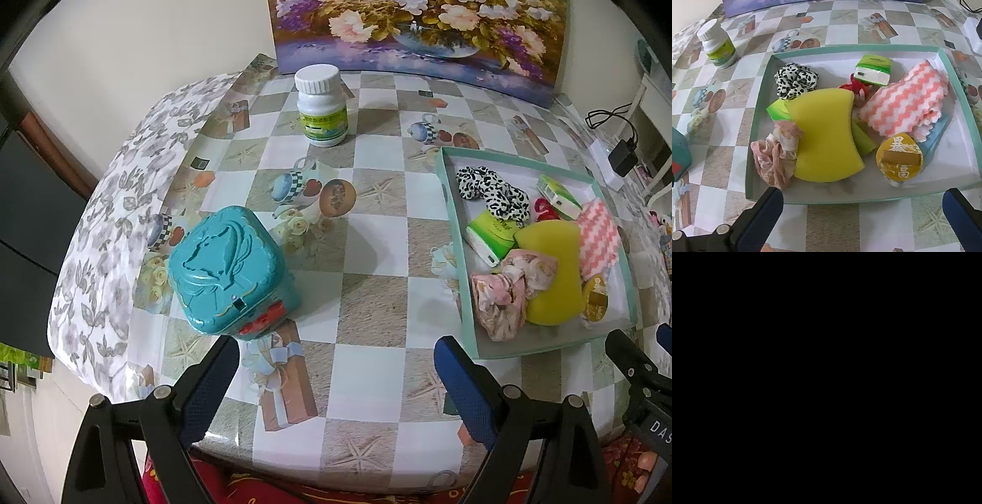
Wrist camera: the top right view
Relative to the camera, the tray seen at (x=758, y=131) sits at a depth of 25.3cm.
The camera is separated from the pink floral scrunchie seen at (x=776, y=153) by 20.2cm.
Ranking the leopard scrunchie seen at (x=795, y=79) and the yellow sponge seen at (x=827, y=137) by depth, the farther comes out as the leopard scrunchie.
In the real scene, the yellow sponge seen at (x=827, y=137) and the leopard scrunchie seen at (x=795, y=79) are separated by 10.0cm, point to point.
